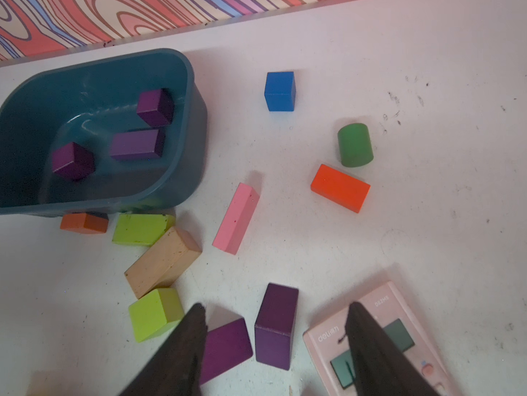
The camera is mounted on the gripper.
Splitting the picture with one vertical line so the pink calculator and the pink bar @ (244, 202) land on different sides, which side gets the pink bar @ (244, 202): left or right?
Left.
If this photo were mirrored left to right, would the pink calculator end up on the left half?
Yes.
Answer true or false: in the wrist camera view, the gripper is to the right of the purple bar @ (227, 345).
True.
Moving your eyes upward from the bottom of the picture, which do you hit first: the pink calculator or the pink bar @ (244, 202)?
The pink calculator.
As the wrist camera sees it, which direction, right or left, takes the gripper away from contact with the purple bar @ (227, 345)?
Right.
